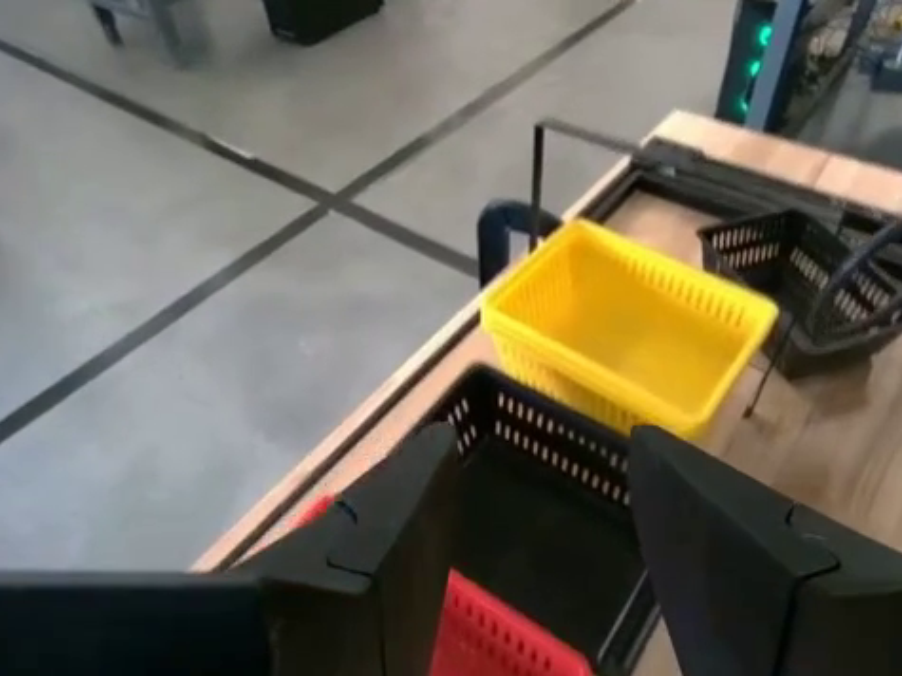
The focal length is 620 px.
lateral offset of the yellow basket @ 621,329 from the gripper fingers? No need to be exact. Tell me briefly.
For the yellow basket @ 621,329: 82 millimeters right.
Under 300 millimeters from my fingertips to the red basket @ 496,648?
yep
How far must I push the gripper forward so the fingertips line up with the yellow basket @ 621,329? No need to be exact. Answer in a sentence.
The yellow basket @ 621,329 is 345 millimeters ahead.
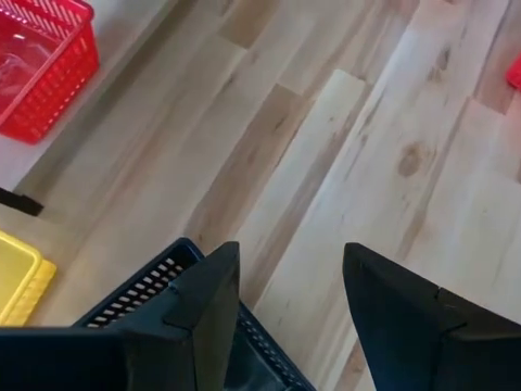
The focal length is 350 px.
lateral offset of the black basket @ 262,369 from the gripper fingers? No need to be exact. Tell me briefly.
For the black basket @ 262,369: 14 millimeters left.
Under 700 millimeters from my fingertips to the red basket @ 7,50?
yep
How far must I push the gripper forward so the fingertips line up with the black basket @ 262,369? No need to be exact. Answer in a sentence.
The black basket @ 262,369 is 121 millimeters ahead.
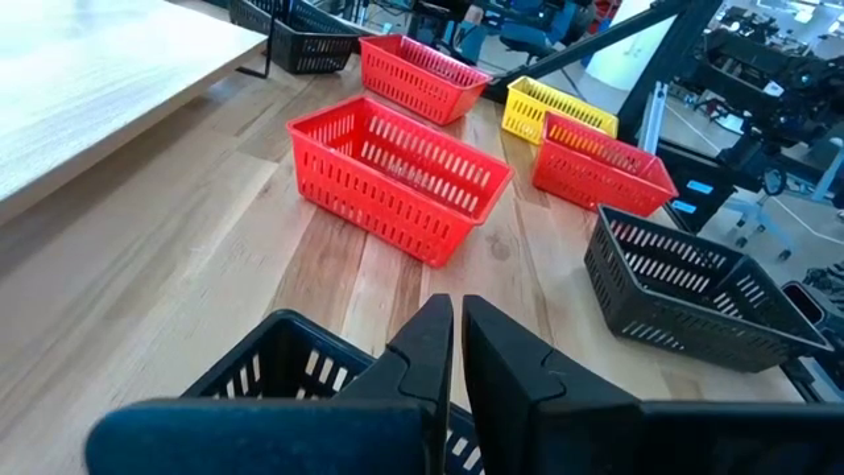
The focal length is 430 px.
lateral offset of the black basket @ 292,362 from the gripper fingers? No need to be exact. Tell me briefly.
For the black basket @ 292,362: 66 millimeters left.
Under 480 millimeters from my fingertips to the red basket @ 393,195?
yep
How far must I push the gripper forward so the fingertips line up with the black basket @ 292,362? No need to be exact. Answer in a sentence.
The black basket @ 292,362 is 53 millimeters ahead.
